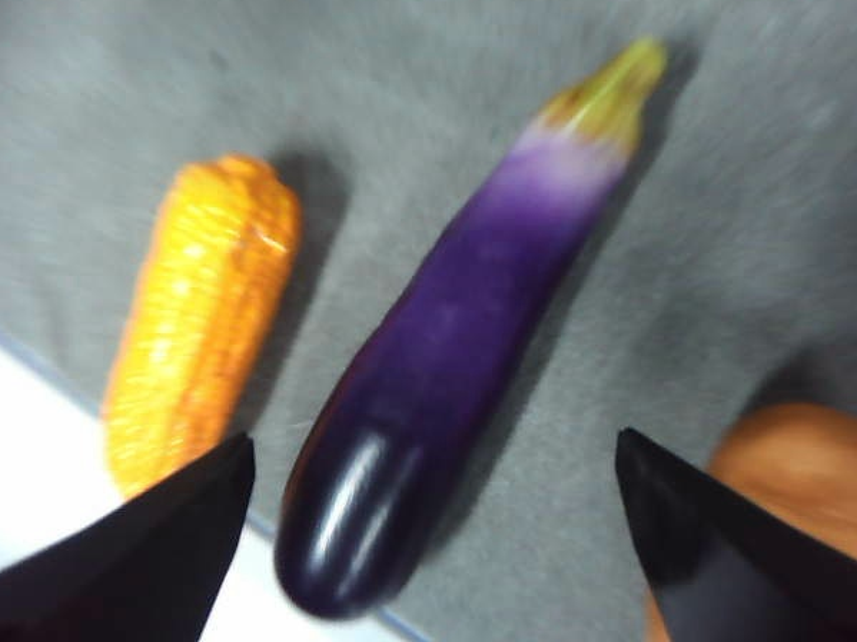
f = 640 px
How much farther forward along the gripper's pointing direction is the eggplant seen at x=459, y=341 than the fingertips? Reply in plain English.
Looking down the gripper's axis, the fingertips are behind the eggplant seen at x=459, y=341 by 2.5in.

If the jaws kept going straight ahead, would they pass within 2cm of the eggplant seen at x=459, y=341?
yes

